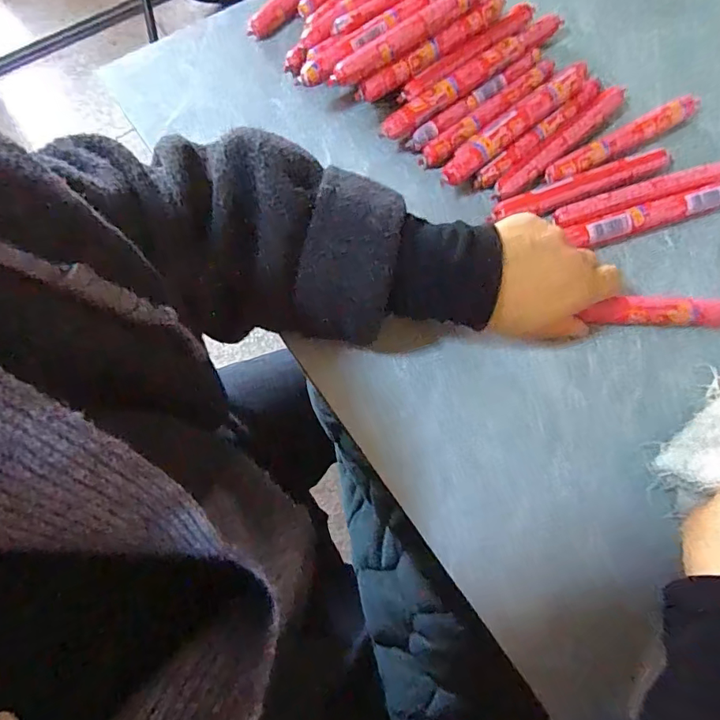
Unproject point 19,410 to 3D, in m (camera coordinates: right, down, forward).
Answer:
(-0.106, 0.016, 0.151)

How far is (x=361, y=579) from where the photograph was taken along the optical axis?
0.427m

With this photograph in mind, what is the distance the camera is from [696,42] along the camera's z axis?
460 mm

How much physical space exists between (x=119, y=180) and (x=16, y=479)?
0.178m

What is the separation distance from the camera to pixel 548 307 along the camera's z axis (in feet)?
1.038

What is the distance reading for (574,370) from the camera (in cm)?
35.6

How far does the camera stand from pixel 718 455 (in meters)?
0.287

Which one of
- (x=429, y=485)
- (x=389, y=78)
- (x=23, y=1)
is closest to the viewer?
(x=429, y=485)

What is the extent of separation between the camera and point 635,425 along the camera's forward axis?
0.340 meters

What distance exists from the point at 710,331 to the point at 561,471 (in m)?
0.155

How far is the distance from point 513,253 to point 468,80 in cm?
21.3

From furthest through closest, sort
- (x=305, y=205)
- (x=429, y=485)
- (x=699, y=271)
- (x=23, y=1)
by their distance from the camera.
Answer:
1. (x=23, y=1)
2. (x=699, y=271)
3. (x=429, y=485)
4. (x=305, y=205)

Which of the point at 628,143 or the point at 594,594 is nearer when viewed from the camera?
the point at 594,594

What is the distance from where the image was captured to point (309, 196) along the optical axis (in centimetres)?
29.1

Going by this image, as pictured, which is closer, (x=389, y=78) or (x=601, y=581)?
(x=601, y=581)

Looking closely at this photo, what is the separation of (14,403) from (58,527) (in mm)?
47

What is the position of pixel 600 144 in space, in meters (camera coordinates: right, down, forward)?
(0.199, -0.179, 0.408)

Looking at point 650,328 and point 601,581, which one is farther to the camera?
point 650,328

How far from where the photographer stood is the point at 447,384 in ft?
1.193

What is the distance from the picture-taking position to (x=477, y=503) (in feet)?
1.085

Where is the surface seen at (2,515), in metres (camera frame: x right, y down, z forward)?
(-0.111, 0.048, 0.151)

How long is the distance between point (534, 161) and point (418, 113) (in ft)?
0.350
